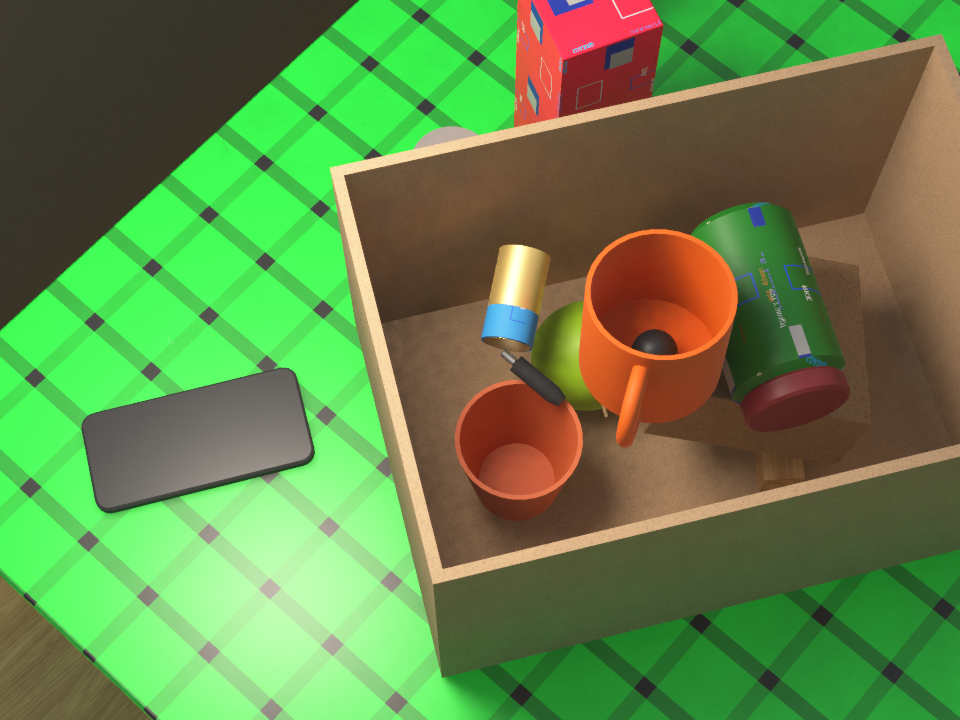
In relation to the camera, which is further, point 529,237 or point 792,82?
point 529,237

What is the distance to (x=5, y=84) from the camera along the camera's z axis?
154.3cm

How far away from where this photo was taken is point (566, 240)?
118.5cm

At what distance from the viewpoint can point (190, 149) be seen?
1.88 metres

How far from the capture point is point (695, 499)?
3.876 ft

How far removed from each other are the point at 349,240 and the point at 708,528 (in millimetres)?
262

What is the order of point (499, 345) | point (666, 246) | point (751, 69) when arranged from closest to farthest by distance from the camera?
point (666, 246)
point (499, 345)
point (751, 69)

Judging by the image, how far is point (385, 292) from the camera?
1189 millimetres

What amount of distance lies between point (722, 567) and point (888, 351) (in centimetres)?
25.3

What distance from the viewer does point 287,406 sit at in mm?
1202

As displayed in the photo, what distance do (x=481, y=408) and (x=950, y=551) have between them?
1.074ft

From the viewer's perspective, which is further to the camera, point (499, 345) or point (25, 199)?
point (25, 199)

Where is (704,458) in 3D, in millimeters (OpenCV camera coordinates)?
(152, 67, 1193)

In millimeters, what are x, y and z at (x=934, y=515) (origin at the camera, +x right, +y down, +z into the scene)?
(276, 94, 1069)

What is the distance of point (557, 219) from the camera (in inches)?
45.40

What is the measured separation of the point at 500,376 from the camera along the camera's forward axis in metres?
1.22

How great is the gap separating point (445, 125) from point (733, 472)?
336mm

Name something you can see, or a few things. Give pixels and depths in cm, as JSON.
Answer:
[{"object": "jar", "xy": [775, 321], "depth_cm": 104.7}, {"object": "cup", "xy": [517, 448], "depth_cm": 119.2}]
